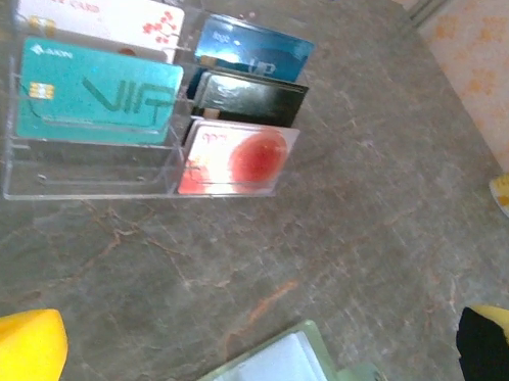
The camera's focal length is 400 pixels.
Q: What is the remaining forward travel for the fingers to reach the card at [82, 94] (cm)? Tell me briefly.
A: 15.1 cm forward.
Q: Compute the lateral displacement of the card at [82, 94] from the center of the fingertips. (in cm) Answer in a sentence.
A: My estimate is 9.9 cm left.
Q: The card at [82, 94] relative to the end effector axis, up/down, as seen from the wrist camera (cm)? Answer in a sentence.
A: Shift 1.8 cm up to line up.
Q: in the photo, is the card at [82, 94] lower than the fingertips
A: No.
